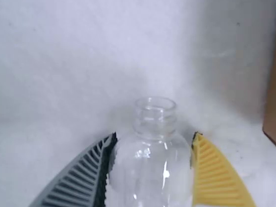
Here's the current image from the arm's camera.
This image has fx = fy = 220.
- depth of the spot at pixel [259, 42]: 10.7 centimetres
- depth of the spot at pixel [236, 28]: 10.5 centimetres
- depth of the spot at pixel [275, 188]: 13.3 centimetres
